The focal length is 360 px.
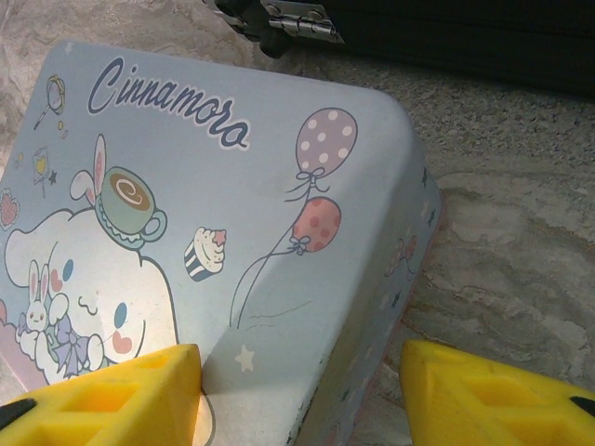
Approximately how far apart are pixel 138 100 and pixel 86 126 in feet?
0.096

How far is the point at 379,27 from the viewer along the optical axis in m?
0.125

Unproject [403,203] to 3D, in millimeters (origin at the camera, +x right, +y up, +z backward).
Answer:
(24, 5, -84)

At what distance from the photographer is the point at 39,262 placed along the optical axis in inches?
5.45

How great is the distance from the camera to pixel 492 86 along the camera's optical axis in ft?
0.458

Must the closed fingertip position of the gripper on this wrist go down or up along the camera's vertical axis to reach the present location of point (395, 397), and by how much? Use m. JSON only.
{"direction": "down", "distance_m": 0.032}

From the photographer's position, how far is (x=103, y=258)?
0.119 m

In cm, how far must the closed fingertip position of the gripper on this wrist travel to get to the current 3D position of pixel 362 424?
7.1

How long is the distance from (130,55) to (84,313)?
3.59 inches

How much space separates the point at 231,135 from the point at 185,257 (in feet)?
0.119

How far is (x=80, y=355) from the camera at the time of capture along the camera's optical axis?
0.118 m

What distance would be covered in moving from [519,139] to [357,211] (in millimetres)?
92

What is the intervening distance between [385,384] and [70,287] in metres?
0.122

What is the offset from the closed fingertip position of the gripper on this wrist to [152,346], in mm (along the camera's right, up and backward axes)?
(-42, 1, -9)

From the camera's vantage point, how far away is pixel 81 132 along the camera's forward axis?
0.136 metres

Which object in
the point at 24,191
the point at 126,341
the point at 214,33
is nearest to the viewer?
the point at 126,341

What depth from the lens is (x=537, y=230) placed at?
12.5 cm

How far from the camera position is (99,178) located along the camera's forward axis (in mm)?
126

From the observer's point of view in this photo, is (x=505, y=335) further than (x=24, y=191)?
No

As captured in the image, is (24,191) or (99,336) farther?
(24,191)

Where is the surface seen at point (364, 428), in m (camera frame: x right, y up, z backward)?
(0.026, -0.081, -0.143)

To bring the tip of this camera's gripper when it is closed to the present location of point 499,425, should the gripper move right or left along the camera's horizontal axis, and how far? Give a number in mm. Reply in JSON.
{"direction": "right", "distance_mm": 30}

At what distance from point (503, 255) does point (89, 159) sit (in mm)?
153

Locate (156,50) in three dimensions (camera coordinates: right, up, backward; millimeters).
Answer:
(-98, 119, -248)

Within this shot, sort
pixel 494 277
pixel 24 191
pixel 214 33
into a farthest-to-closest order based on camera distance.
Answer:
pixel 214 33
pixel 24 191
pixel 494 277

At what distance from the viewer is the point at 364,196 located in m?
0.078
